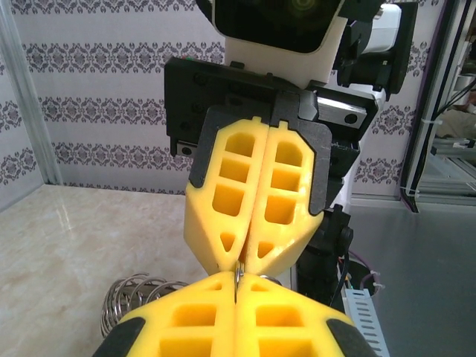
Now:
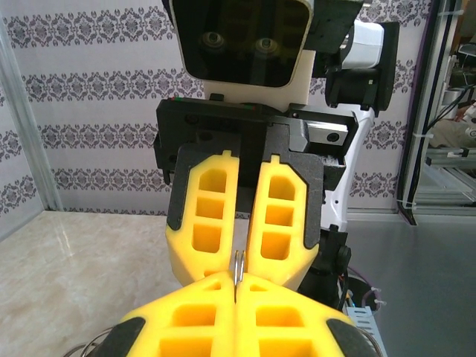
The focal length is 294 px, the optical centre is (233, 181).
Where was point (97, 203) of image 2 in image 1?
[97, 179]
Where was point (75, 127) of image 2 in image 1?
[76, 100]
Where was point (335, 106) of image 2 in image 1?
[347, 86]
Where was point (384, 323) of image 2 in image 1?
[382, 306]
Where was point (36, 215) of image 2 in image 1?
[36, 188]
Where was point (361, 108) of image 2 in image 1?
[374, 89]
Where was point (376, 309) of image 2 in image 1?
[374, 291]
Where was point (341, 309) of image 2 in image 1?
[339, 292]
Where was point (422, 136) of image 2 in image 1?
[431, 122]
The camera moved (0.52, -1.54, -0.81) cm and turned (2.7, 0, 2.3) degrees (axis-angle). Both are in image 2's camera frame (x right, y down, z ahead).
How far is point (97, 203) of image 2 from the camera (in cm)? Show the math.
In image 1: (97, 179)
Lens distortion: small
Corrected for the turn = (97, 179) rotated by (-2.7, 0, -2.3) degrees = (97, 198)
Parallax in y = 198 - 203 = -5 px, too small to triangulate
Depth ~ 90.1 cm
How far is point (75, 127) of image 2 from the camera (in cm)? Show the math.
In image 1: (76, 100)
Lens distortion: small
Corrected for the turn = (76, 100) rotated by (-2.7, 0, -2.3) degrees = (75, 121)
Parallax in y = 121 - 127 = -6 px, too small to triangulate
Depth ~ 80.9 cm
